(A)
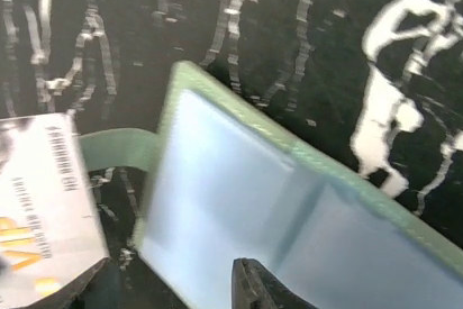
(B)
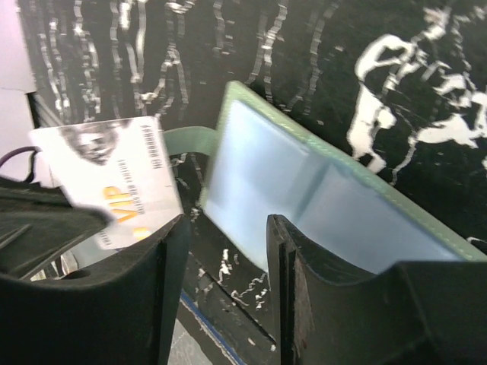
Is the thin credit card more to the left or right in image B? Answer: Left
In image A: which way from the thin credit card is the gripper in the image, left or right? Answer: Right
